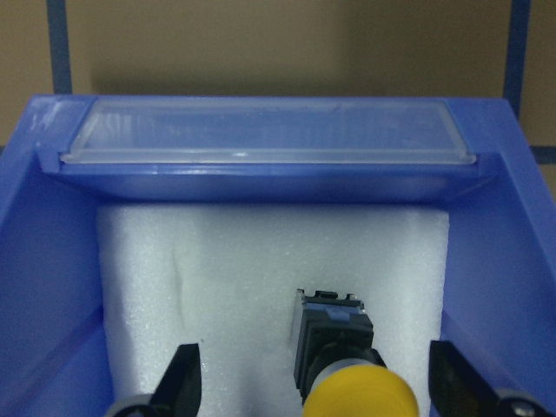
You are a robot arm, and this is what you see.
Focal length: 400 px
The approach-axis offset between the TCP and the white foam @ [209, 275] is four centimetres.
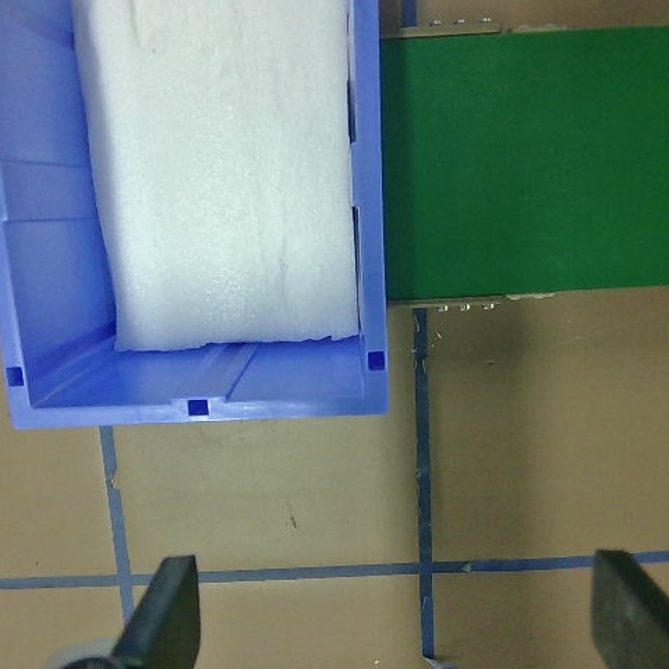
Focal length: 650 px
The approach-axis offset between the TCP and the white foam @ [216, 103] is twenty-seven centimetres.
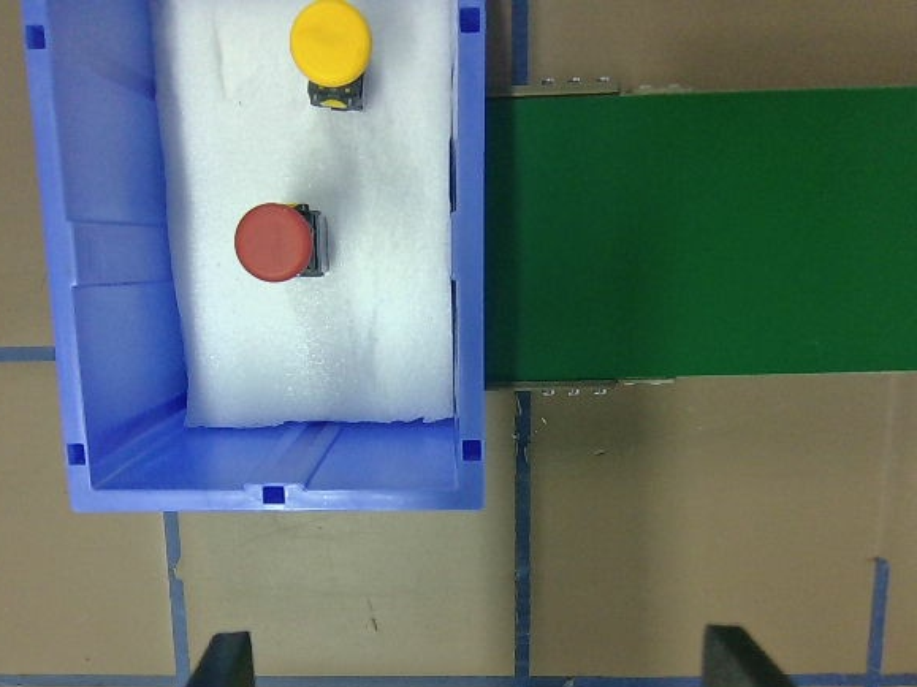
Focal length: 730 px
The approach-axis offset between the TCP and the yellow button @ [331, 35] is twenty-one centimetres.
